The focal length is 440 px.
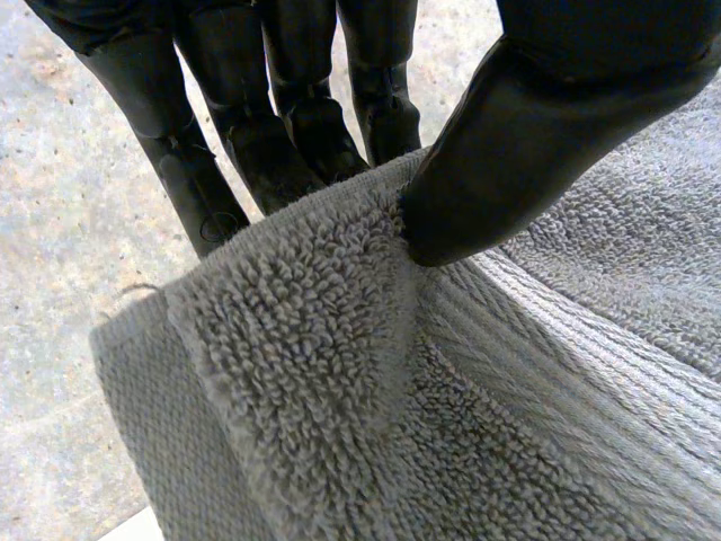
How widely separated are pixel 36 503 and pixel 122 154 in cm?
32.6

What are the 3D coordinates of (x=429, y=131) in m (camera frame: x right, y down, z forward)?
(0.090, -0.189, 0.583)

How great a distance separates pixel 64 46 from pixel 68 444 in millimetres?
371

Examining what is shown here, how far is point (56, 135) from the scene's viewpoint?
1.339 ft

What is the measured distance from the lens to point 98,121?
42.3cm

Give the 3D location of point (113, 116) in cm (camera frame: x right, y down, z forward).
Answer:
(-24.3, -15.4, 42.9)

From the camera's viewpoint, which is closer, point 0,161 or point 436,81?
point 0,161

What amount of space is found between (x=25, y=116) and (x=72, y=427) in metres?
0.287

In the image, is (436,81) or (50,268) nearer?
(50,268)

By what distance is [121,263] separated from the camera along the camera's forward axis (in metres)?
0.424

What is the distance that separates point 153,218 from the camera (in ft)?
1.437

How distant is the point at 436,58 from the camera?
595mm

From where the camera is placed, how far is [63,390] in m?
0.398

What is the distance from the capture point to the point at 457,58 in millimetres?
611

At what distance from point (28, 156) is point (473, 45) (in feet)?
1.830

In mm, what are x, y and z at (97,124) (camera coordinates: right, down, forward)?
(-255, -144, 423)

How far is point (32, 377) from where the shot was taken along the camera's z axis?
1.279 feet

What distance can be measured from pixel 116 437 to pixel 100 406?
0.034 meters

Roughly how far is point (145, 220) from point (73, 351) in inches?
5.43

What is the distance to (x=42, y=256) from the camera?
0.398 metres

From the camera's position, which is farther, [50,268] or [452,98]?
[452,98]
